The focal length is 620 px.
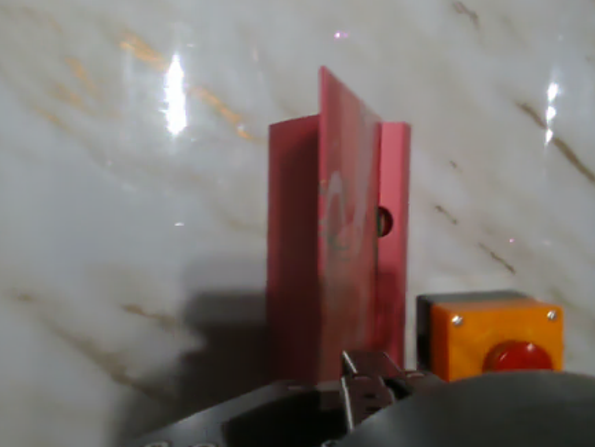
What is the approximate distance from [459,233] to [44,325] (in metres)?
0.309

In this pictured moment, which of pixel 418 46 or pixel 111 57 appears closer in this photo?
pixel 111 57

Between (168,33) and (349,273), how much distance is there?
0.230 m

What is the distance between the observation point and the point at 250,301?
452 mm

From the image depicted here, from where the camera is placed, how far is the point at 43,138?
0.419 meters

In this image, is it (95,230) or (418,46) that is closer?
(95,230)

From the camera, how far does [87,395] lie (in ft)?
1.420

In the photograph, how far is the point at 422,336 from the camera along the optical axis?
470 mm

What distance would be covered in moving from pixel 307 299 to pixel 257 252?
0.201ft

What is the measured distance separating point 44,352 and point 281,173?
0.207 metres

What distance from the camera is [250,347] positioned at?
454 millimetres

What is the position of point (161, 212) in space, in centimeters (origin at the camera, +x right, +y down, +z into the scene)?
(-9.7, -0.8, 43.6)

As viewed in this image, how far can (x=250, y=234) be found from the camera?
44.9cm

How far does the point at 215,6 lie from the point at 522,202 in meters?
0.272

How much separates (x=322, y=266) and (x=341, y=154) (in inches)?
2.32

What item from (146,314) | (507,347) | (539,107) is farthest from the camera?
(539,107)

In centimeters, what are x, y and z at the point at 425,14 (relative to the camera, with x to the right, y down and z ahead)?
(9.3, -15.3, 46.4)

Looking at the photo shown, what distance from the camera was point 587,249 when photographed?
498 millimetres

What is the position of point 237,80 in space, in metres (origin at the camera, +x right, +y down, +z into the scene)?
(-0.043, -0.102, 0.441)

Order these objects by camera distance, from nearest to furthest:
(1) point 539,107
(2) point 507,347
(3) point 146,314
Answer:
(2) point 507,347 → (3) point 146,314 → (1) point 539,107

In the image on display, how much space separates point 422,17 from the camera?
1.520ft

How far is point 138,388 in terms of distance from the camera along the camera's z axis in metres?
0.439
